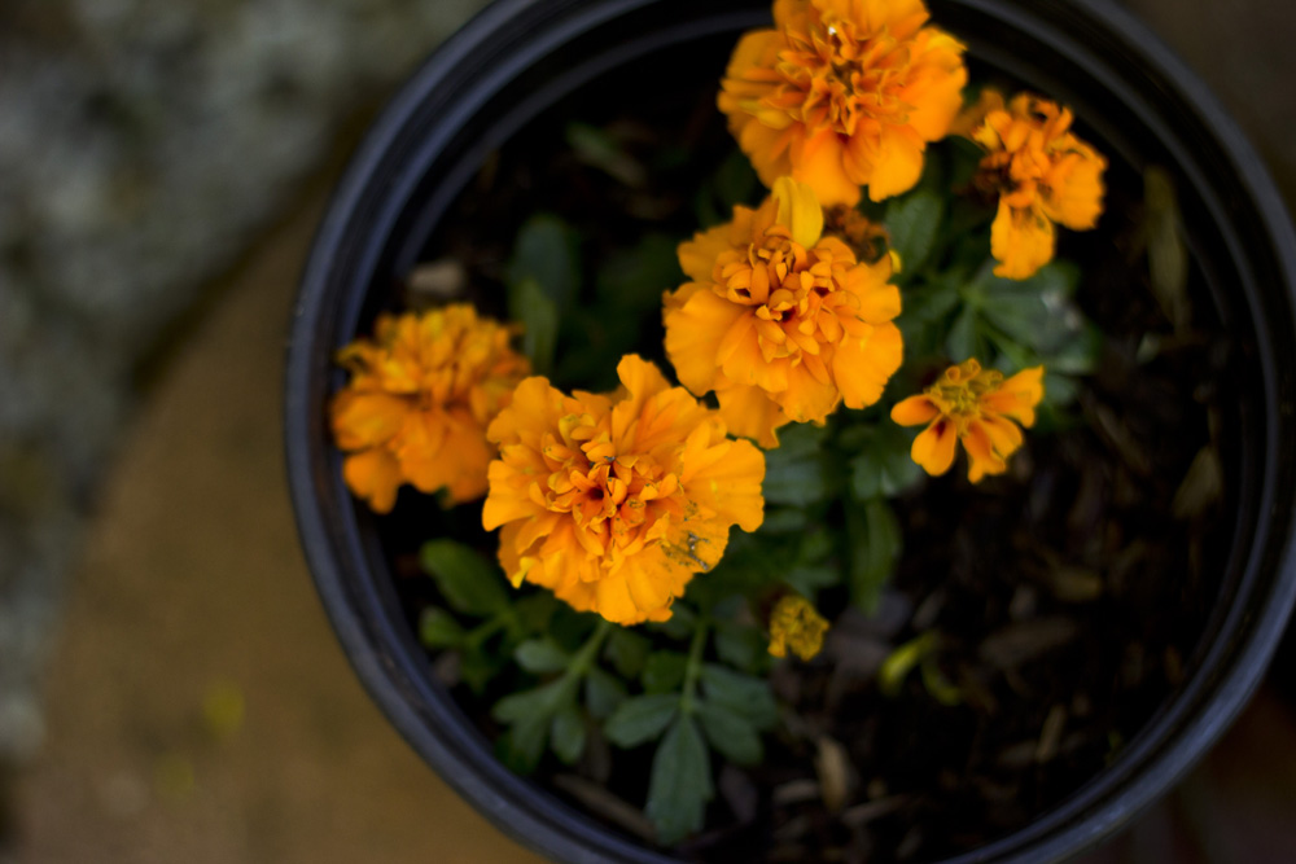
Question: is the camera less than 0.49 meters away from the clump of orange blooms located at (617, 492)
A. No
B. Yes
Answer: B

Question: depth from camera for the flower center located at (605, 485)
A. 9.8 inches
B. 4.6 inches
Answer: A

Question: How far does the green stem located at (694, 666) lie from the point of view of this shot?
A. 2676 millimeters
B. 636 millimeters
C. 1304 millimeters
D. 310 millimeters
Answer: D

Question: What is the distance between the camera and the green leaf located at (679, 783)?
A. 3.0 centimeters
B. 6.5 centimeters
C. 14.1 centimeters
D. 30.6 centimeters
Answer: D

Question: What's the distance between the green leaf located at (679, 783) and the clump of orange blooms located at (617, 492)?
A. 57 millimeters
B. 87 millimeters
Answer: B

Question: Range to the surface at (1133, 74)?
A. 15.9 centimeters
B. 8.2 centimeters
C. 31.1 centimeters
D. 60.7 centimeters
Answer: C

